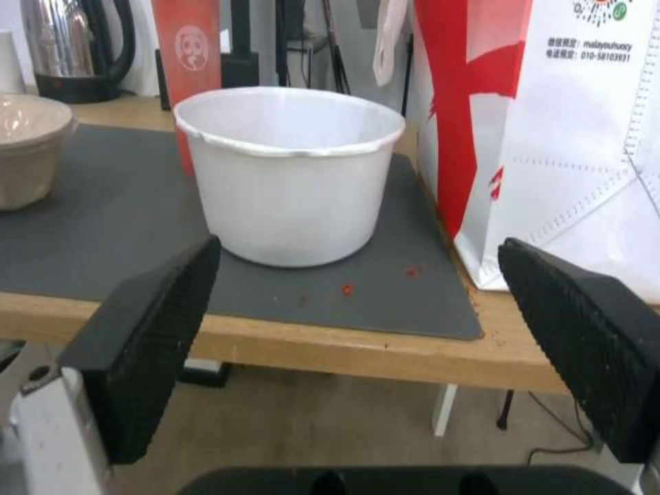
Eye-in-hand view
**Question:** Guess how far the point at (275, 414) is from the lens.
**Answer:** 120.8 cm

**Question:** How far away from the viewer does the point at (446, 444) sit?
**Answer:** 117.6 cm

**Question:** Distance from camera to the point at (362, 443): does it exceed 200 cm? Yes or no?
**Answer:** No

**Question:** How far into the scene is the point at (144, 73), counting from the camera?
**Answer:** 83.5 cm

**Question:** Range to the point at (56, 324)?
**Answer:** 25.1 cm

